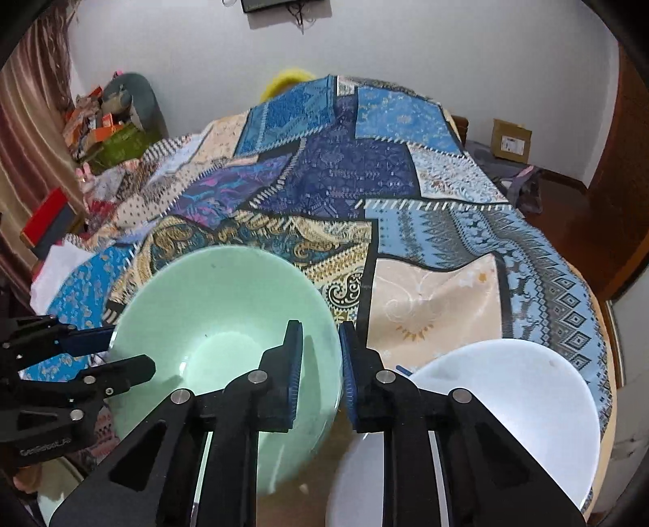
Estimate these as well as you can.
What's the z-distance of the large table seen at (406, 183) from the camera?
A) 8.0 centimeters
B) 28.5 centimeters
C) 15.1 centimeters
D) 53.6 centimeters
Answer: B) 28.5 centimeters
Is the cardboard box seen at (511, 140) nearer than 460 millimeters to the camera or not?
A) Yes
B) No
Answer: B) No
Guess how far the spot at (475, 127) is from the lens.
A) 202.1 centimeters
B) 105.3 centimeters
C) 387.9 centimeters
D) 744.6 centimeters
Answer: B) 105.3 centimeters
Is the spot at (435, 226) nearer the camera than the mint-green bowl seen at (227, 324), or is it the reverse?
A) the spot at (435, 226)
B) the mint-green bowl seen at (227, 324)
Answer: B) the mint-green bowl seen at (227, 324)
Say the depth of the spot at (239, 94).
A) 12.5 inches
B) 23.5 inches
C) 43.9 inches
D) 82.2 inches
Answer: C) 43.9 inches
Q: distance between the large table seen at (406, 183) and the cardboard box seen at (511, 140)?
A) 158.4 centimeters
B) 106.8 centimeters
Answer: B) 106.8 centimeters
